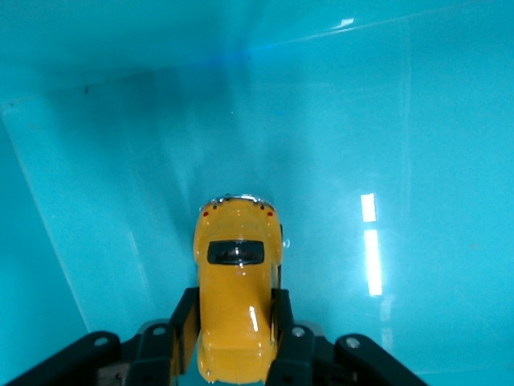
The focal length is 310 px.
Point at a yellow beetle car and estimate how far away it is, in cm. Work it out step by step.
Location: (238, 232)
Endpoints: (200, 289), (271, 289)
Span in the image = 271 - 200 = 71 px
Physical span ≈ 3.2 cm
Distance = focal length × physical span / span in the image = 310 × 3.2 / 71 = 14.0 cm
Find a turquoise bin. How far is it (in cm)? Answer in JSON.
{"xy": [359, 114], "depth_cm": 16.4}
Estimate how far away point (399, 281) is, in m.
0.191
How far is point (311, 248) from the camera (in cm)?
18.9
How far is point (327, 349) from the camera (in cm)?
11.3
